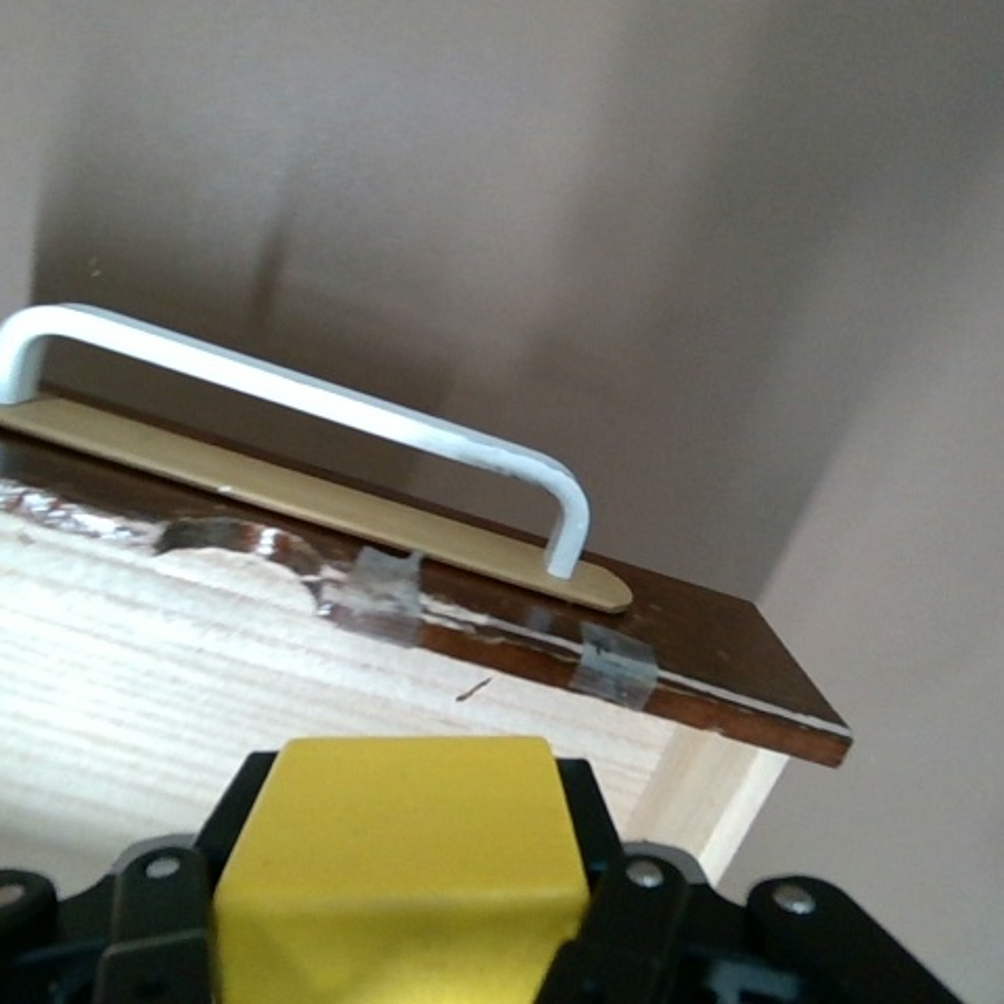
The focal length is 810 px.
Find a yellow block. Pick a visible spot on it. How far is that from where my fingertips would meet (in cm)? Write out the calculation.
Where the fingertips would meet: at (424, 800), depth ~ 16.4 cm
Yellow block: at (396, 862), depth ~ 11.0 cm
Forward = object depth - fingertip depth = 11.0 - 16.4 = -5.4 cm
Right of the fingertips ~ 0.0 cm
Down from the fingertips ~ -1.1 cm
Total distance = sqrt(forward**2 + right**2 + down**2) = sqrt((-5.4)**2 + 0.0**2 + (-1.1)**2) = 5.5 cm
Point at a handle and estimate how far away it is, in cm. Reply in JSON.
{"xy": [300, 394], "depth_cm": 21.5}
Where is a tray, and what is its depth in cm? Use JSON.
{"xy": [57, 670], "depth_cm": 28.1}
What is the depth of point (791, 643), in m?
0.409
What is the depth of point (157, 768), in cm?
29.8
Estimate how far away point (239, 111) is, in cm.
31.7
